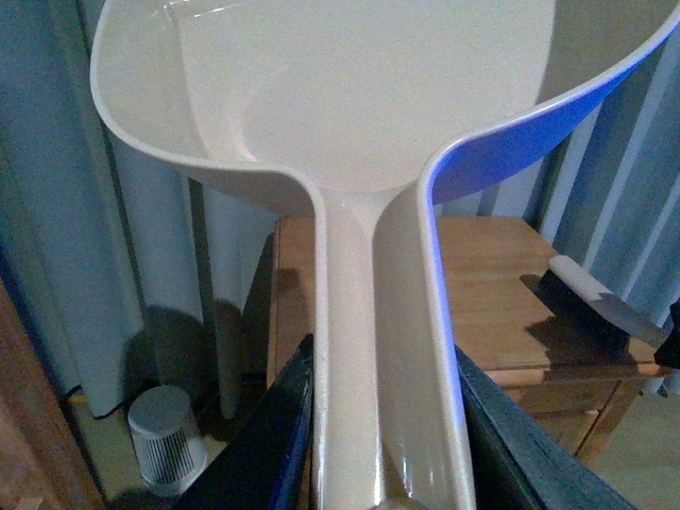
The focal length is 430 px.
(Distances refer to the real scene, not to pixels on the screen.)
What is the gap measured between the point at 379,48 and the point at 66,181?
2.175 feet

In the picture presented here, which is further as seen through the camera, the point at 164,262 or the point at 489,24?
the point at 164,262

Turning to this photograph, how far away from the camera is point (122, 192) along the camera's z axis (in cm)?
68.7

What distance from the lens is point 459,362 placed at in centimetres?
8.7

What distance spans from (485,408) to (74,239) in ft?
2.644

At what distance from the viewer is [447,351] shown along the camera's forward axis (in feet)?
0.250

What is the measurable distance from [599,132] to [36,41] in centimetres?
90.6

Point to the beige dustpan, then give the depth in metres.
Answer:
(361, 117), 0.187 metres

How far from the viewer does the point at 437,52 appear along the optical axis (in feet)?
0.614

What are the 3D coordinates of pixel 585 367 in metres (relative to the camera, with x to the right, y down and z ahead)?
(0.295, 0.127, 0.503)

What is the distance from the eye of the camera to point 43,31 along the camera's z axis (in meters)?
0.583

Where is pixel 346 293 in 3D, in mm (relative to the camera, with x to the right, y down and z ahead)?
(2, 7, 96)

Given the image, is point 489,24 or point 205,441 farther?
point 205,441

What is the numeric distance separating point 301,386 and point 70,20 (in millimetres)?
732

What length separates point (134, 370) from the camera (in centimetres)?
92.3

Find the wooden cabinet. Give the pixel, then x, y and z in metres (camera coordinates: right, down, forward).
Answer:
(489, 287), at (0.225, 0.040, 0.635)

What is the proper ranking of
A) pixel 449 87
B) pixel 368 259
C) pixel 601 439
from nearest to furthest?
pixel 368 259 < pixel 449 87 < pixel 601 439

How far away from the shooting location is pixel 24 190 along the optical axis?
0.643 m

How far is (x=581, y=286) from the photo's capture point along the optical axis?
0.549 m
